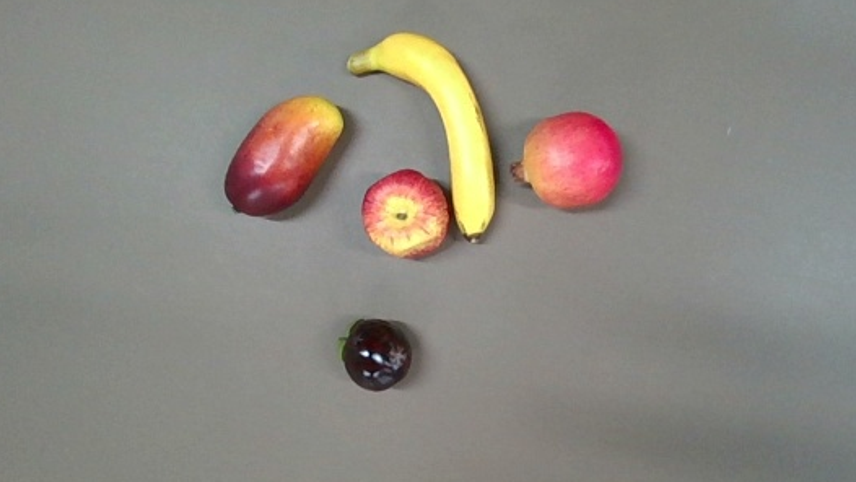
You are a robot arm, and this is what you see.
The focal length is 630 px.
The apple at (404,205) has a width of 2.8 inches.
